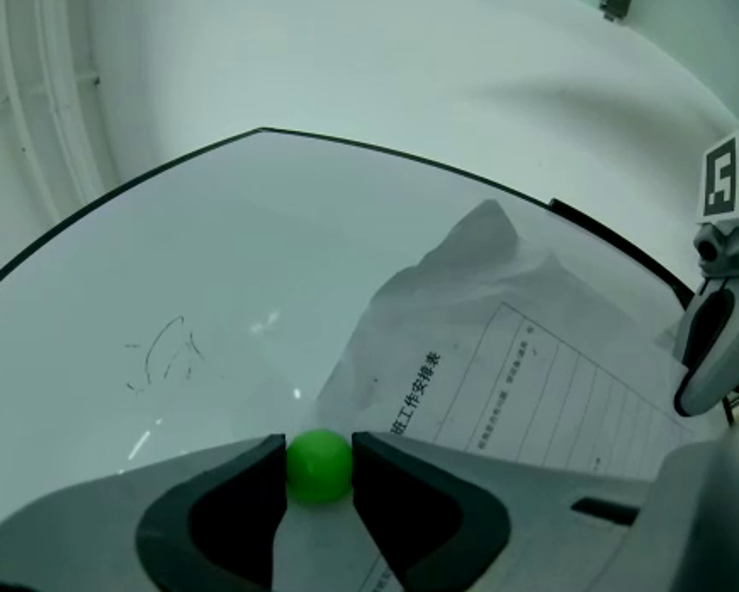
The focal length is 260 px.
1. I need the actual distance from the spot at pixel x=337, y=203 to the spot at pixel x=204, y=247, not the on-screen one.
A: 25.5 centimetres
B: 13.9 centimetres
B
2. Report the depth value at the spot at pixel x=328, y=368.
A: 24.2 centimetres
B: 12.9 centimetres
B
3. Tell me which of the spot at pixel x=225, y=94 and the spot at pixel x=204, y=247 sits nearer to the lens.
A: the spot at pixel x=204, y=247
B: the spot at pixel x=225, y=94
A
